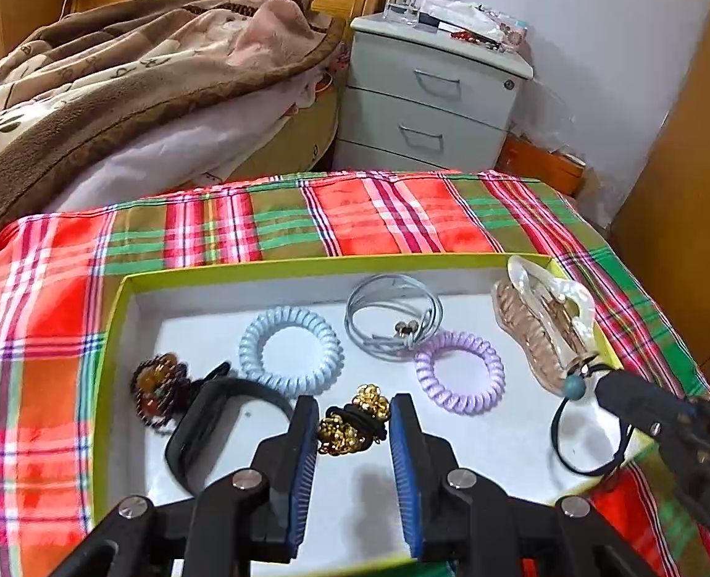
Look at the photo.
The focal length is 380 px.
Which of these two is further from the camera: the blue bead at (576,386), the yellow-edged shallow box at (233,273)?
yellow-edged shallow box
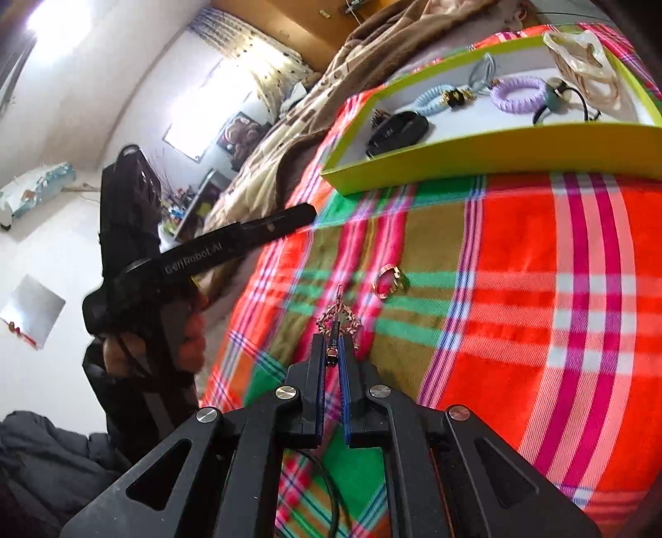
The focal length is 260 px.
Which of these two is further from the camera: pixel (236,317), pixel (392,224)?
pixel (236,317)
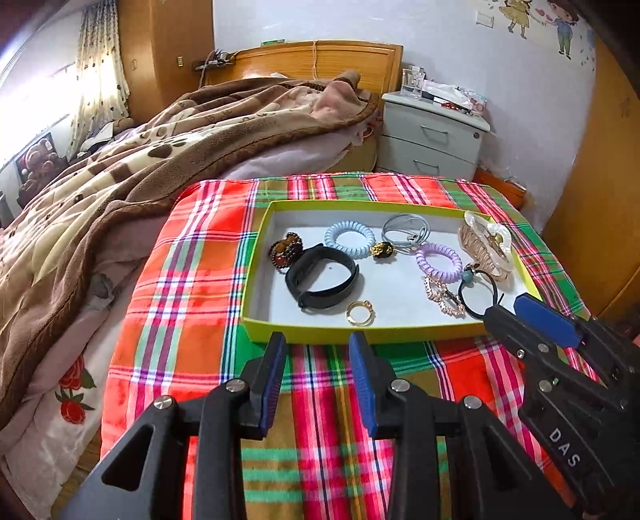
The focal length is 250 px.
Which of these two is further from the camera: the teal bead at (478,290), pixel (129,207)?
pixel (129,207)
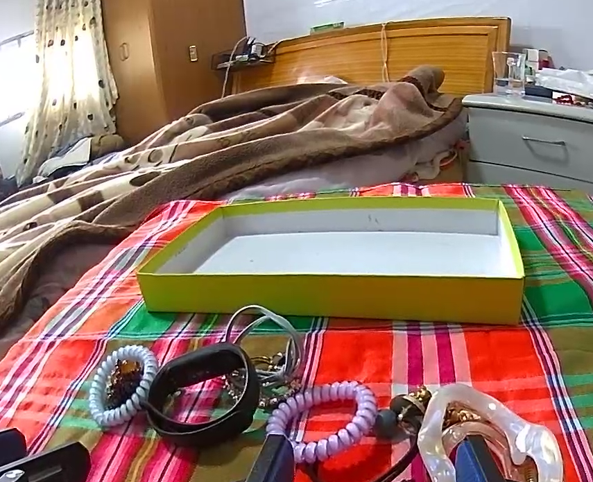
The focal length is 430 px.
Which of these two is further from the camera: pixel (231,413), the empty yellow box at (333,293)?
empty yellow box at (333,293)
